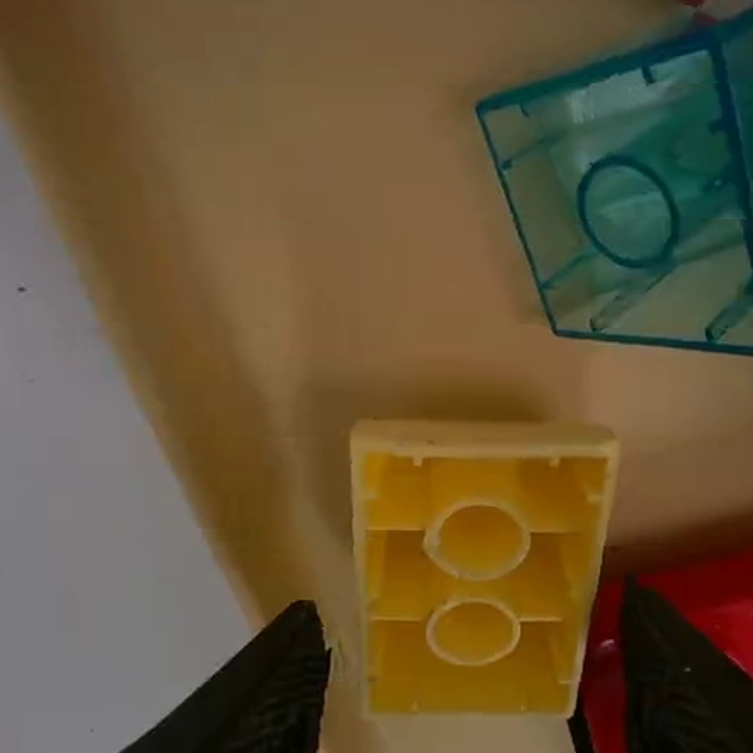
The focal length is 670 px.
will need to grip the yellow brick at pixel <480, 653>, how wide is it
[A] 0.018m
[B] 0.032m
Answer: [B] 0.032m
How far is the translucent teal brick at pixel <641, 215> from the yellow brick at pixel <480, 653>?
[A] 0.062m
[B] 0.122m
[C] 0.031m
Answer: [A] 0.062m
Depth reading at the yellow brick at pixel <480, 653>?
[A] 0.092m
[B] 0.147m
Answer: [A] 0.092m
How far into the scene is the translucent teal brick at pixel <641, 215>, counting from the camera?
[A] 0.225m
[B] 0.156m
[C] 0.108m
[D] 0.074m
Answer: [D] 0.074m
